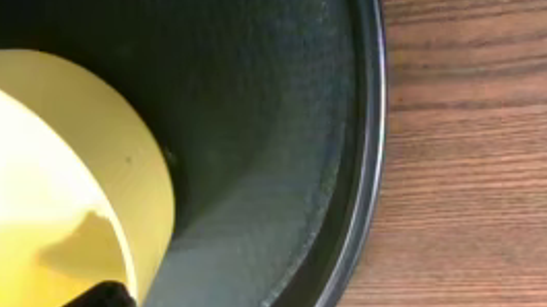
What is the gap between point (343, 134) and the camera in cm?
21.4

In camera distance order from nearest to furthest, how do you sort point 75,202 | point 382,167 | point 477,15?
point 477,15 → point 382,167 → point 75,202

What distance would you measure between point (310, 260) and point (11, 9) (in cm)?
13.6

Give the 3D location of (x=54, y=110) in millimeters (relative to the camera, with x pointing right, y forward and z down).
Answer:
(-64, 211, -14)

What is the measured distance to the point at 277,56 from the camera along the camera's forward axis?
21.0 centimetres

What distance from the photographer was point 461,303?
234 millimetres

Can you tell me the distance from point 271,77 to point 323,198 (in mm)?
46

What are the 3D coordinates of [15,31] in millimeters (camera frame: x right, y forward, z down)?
(-89, 245, -43)

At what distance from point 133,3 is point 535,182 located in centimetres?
14.1

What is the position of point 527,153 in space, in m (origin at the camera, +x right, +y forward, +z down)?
(0.078, 0.198, 0.000)

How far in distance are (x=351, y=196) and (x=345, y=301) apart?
2.21 inches

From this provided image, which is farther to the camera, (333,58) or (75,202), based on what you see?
(75,202)

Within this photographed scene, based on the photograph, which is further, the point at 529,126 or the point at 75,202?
the point at 75,202

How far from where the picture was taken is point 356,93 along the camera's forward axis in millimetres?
202

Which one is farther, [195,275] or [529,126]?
[195,275]

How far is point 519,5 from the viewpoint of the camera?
0.18 metres

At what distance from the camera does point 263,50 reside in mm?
211

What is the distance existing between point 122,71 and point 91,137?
1.25 inches

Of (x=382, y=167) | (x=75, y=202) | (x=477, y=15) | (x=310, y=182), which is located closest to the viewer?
(x=477, y=15)

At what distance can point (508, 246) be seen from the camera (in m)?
0.22

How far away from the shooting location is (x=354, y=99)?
0.672 ft

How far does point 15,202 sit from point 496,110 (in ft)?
0.60

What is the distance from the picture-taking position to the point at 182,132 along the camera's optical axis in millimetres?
239
